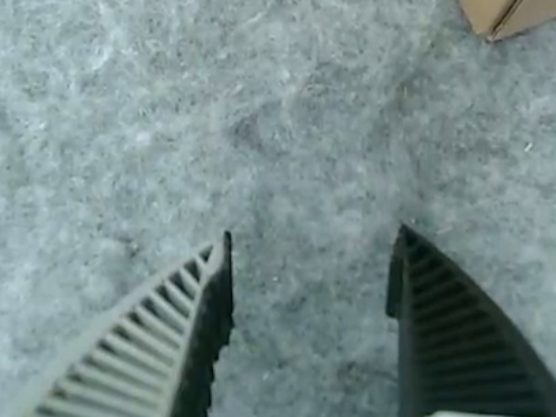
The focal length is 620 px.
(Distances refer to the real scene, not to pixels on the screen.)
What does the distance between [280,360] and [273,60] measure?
8.1cm

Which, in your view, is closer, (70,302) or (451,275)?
(451,275)

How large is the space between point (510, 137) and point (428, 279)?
0.220 ft

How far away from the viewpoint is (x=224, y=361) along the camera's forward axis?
157 mm

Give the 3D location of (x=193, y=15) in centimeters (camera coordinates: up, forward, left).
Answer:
(5.6, 17.6, 2.4)

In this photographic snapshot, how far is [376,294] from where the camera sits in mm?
160

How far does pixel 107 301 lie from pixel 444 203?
0.300 ft

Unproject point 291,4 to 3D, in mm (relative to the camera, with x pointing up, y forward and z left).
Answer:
(59, 176, -4)

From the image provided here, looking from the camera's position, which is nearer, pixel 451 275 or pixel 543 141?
pixel 451 275

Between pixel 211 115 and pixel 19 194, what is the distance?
55 millimetres

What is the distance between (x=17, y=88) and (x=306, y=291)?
0.322ft

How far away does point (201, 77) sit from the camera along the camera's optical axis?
17.3cm

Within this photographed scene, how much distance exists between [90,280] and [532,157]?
4.80 inches

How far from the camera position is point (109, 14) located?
177mm

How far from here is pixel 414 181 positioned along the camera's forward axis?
165 mm

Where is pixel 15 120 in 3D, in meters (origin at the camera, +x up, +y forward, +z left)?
(0.024, 0.172, 0.072)

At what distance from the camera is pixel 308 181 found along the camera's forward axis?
0.166 metres

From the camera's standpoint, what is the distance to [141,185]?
0.167m

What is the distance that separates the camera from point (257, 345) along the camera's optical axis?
158 mm

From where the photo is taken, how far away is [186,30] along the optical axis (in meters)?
0.175
